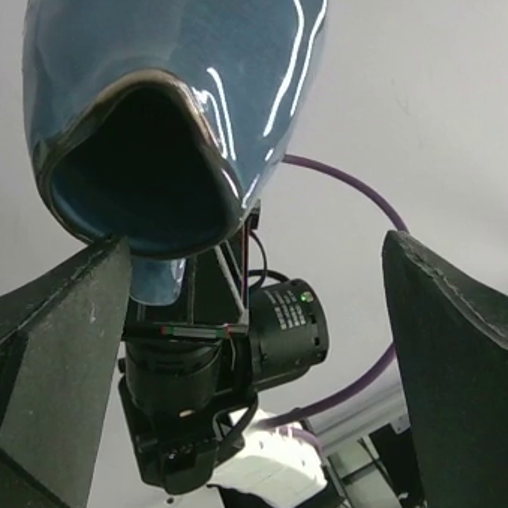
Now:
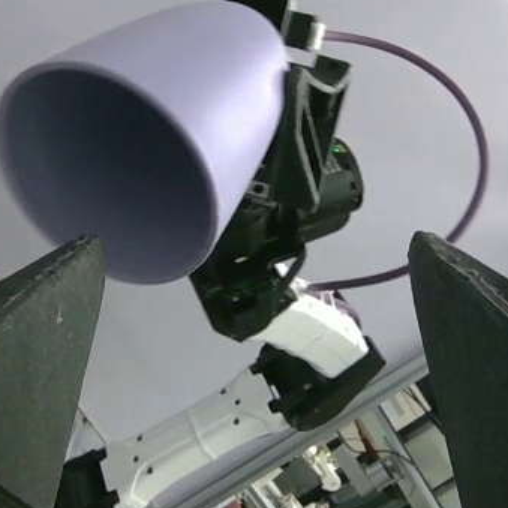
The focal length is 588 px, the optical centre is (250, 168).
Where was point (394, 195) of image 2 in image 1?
[366, 231]
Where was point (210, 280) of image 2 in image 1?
[147, 431]
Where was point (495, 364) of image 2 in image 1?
on the gripper
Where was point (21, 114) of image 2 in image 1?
moved
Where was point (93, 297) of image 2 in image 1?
on the gripper
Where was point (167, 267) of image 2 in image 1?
moved
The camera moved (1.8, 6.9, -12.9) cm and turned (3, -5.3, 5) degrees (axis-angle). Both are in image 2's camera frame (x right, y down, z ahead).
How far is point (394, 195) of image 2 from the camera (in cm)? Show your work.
Match in image 1: (366, 231)
Lens distortion: small
With the camera's turn undone = (366, 231) rotated by (-3, 5.3, -5) degrees = (431, 251)
Shift in y = 251 - 195 = 56 px
Pixels from centre = 251 - 168 = 83 px
Depth = (focal length * move down - pixels from centre * move ahead) / shift = (588 * 6.9 - 83 * (-12.9)) / 56 = (4057.2 - (-1070.7)) / 56 = 5127.9 / 56 = 91.6 cm
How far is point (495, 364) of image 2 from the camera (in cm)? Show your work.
Match in image 1: it moves with the camera, so can't triangulate
Estimated depth ~ 9.3 cm
